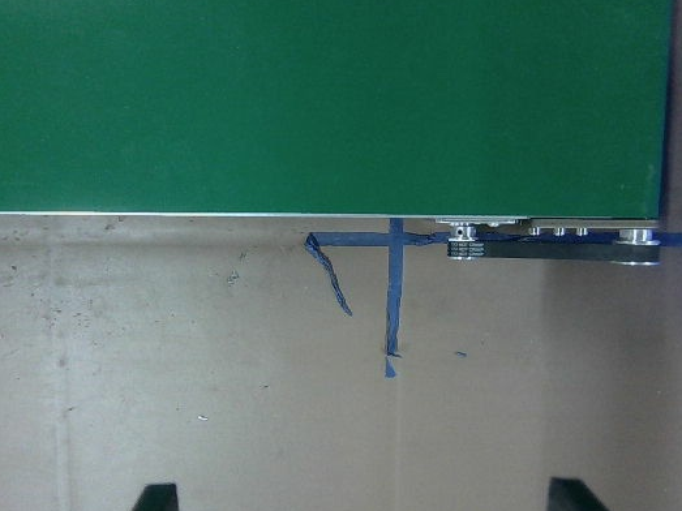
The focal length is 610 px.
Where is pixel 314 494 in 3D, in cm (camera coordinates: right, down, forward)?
(-2.0, 18.0, 45.0)

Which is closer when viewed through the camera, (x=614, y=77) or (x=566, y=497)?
(x=566, y=497)

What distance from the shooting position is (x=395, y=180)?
0.36m

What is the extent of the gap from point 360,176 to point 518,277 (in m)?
0.15

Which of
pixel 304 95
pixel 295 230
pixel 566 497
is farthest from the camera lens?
pixel 295 230

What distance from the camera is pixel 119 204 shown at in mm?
361

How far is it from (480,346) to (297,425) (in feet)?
0.48

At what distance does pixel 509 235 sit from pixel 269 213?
15.1cm

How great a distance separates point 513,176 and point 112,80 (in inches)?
9.60

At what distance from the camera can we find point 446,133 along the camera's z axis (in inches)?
14.33

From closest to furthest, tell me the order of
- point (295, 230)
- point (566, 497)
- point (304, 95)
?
point (566, 497) → point (304, 95) → point (295, 230)

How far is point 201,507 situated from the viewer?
0.45m

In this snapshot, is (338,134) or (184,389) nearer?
(338,134)

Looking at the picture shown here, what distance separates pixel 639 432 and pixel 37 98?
0.47m

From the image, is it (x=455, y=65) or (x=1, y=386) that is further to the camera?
(x=1, y=386)

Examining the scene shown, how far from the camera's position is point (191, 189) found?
0.36 meters

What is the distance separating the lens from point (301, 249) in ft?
1.43

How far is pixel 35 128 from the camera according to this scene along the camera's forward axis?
35.7 cm

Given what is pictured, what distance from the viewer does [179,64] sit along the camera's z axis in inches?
14.08

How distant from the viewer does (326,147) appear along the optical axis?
14.28 inches

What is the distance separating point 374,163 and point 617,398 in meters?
0.26

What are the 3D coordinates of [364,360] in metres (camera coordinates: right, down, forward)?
(0.017, 0.077, 0.443)

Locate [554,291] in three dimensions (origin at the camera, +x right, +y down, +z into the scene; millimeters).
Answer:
(154, 26, 443)
